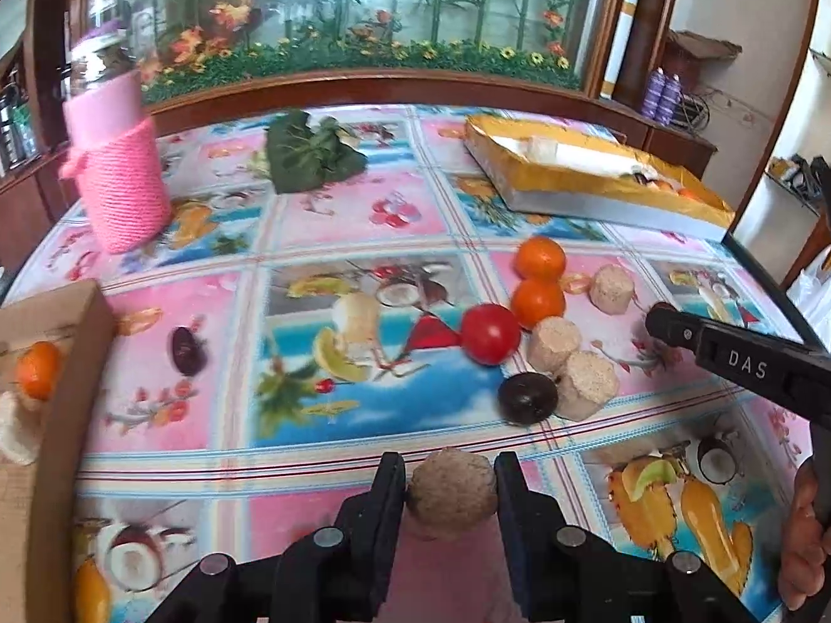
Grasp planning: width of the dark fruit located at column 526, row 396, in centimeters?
approximately 2.7 cm
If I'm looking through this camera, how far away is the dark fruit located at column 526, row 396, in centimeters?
approximately 16.4 cm
